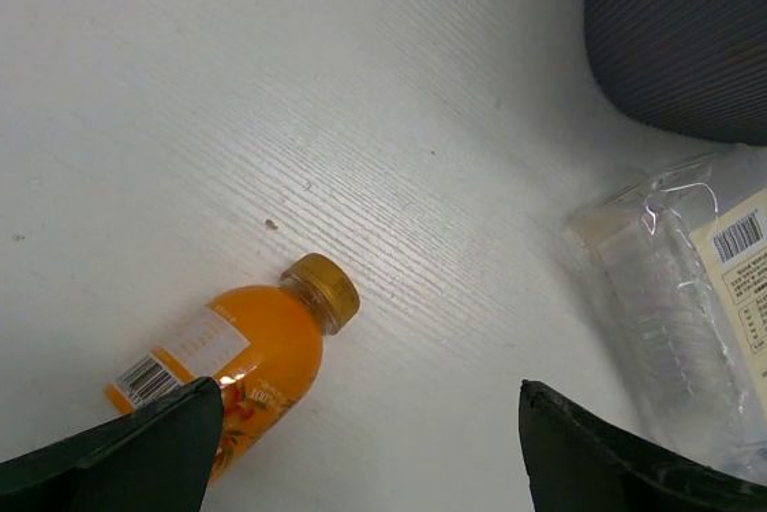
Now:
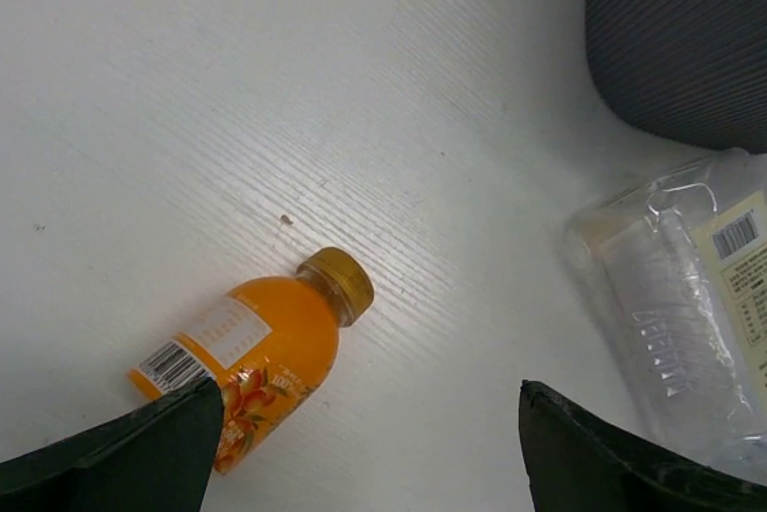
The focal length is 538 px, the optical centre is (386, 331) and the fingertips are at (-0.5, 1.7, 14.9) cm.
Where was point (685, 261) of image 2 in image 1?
[685, 264]
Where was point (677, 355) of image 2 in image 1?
[678, 360]
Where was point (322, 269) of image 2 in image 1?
[305, 278]
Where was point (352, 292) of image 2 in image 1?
[336, 301]
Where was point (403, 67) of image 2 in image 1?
[391, 63]
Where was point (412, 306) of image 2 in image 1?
[402, 311]
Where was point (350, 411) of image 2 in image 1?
[339, 418]
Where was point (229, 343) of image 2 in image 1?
[206, 357]
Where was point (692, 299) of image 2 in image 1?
[692, 303]
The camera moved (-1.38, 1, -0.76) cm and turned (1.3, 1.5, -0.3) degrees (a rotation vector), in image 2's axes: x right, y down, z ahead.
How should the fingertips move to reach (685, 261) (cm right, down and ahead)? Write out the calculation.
Match in image 1: (685, 264)
Lens distortion: small
With the camera's turn undone = (685, 264) rotated by (-1.3, -1.5, 0.3) degrees = (666, 279)
Parallax in x = 666 − 685 = -19 px
Pixels from centre = 666 − 386 = 280 px
Depth = (focal length × move right − pixels from centre × move ahead) / parallax = (538 × (-1.38) − 280 × (-0.76)) / (-19) = (-742.44 − (-212.8)) / (-19) = -529.64 / (-19) = 27.9 cm
Right of the camera ≈ 15.7 cm
Down from the camera ≈ -3.7 cm
Offset = (right, down, depth) − fingertips = (15.7, -3.7, 27.9) − (-0.5, 1.7, 14.9) = (16.2, -5.4, 13.0) cm
Between the fingers? no
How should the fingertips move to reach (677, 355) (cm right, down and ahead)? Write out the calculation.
Match in image 1: (678, 360)
Lens distortion: small
With the camera's turn undone = (678, 360) rotated by (-1.3, -1.5, 0.3) degrees = (660, 373)
Parallax in y = 373 − 355 = 18 px
Pixels from centre = 373 − 331 = 42 px
Depth = (focal length × move down − pixels from centre × move ahead) / parallax = (538 × 1 − 42 × (-0.76)) / 18 = (538 − (-31.92)) / 18 = 569.92 / 18 = 31.7 cm
Right of the camera ≈ 17.3 cm
Down from the camera ≈ 1.4 cm
Offset = (right, down, depth) − fingertips = (17.3, 1.4, 31.7) − (-0.5, 1.7, 14.9) = (17.8, -0.3, 16.8) cm
Between the fingers? no
